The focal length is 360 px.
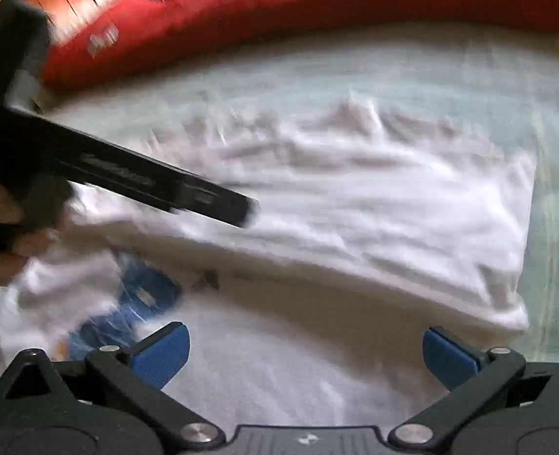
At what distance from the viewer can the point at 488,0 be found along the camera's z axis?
37.4cm

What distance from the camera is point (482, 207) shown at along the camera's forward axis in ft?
0.616

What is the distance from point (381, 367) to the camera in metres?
0.153

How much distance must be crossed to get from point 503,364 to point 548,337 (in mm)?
102

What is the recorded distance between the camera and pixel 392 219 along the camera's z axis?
0.196 meters

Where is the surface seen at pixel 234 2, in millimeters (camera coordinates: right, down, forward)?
(-90, -414, 576)

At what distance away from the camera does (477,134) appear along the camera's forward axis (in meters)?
0.236

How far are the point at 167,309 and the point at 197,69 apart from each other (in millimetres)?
515

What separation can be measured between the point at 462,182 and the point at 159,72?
68.3 cm

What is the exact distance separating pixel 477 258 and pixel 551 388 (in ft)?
0.380

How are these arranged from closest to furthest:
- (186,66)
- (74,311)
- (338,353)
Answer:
1. (338,353)
2. (74,311)
3. (186,66)

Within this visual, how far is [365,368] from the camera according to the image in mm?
156

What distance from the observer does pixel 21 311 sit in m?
0.280

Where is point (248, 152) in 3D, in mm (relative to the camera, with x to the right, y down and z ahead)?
(-26, -63, 304)

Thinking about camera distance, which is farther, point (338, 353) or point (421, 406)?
point (338, 353)

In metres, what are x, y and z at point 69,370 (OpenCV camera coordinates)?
(-0.057, 0.037, 0.080)

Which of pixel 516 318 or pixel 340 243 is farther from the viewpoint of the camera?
pixel 340 243

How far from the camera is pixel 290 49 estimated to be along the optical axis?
50.5 centimetres

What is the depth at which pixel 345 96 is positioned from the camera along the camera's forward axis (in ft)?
1.114

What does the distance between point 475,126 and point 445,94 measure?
6.0cm

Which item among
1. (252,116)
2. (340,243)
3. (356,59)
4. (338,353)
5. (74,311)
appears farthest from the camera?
(356,59)

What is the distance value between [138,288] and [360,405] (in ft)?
0.546
